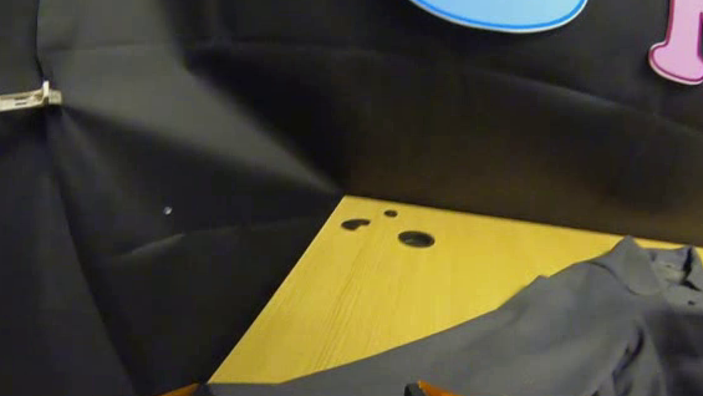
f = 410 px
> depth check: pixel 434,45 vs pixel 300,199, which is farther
pixel 300,199
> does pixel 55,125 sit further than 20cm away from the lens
yep
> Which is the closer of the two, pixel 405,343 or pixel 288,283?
pixel 405,343
